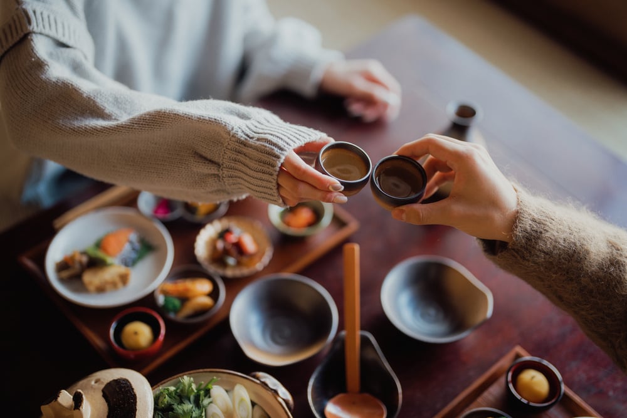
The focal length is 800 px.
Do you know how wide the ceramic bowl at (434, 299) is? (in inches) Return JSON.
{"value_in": 5.8}

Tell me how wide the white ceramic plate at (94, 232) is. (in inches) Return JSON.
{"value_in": 6.9}

